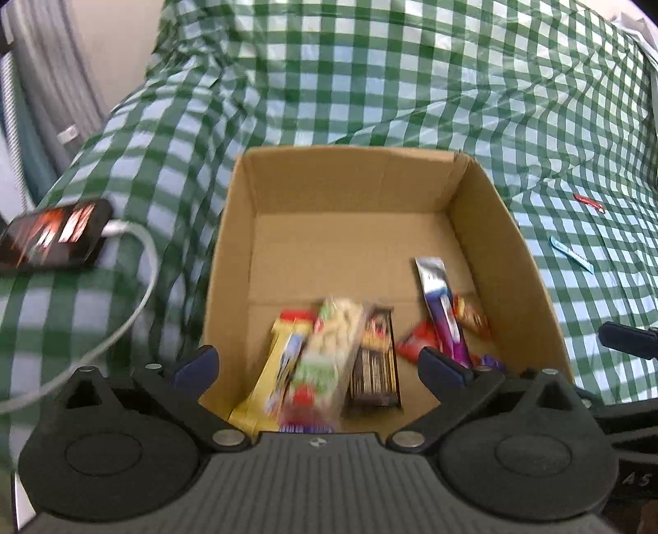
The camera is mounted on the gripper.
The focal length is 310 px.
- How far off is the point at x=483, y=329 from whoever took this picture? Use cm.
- 29.9 centimetres
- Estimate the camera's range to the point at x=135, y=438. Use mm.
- 52 millimetres
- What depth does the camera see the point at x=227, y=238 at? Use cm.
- 25.7 centimetres
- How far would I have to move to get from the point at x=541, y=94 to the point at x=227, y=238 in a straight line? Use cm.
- 64.4 centimetres
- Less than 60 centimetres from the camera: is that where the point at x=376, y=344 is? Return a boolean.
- true
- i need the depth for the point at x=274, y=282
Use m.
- 0.336 metres
